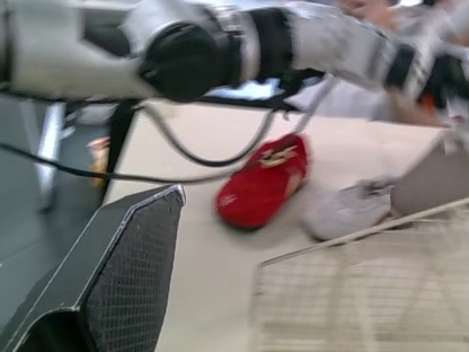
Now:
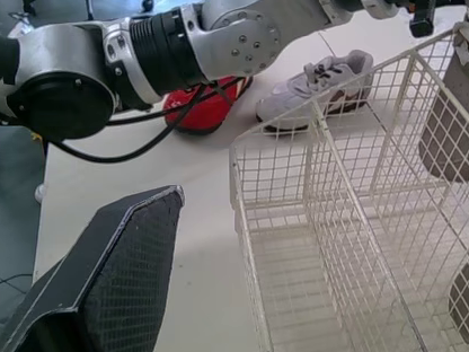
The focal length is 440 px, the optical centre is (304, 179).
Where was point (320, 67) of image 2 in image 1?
[372, 184]
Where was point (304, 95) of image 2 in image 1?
[352, 210]
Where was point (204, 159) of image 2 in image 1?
[242, 257]
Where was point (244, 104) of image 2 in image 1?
[292, 207]
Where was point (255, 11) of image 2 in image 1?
moved
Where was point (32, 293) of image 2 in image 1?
on the gripper
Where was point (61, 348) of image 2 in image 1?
on the gripper
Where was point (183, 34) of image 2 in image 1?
moved
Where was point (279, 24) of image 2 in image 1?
moved
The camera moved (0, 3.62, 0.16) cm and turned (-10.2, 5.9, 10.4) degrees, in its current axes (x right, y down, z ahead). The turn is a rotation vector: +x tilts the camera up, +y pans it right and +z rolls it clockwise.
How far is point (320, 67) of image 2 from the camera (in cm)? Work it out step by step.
Same point in image 1: (372, 184)
Lens distortion: small
With the camera's turn undone = (372, 184) rotated by (10.2, -5.9, -10.4) degrees = (320, 97)
Parallax in y = 97 - 67 = 30 px
Pixels from centre = 97 - 179 = -82 px
Depth = (focal length * move down - pixels from centre * move ahead) / parallax = (440 * 3.62 - (-82) * 0.16) / 30 = (1592.8 - (-13.12)) / 30 = 1605.92 / 30 = 53.5 cm
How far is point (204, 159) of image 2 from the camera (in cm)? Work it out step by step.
Same point in image 1: (242, 257)
Lens distortion: small
With the camera's turn undone = (242, 257) rotated by (10.2, -5.9, -10.4) degrees = (205, 193)
Parallax in y = 193 - 159 = 34 px
Pixels from centre = 193 - 179 = 14 px
Depth = (focal length * move down - pixels from centre * move ahead) / parallax = (440 * 3.62 - 14 * 0.16) / 34 = (1592.8 - 2.24) / 34 = 1590.56 / 34 = 46.8 cm
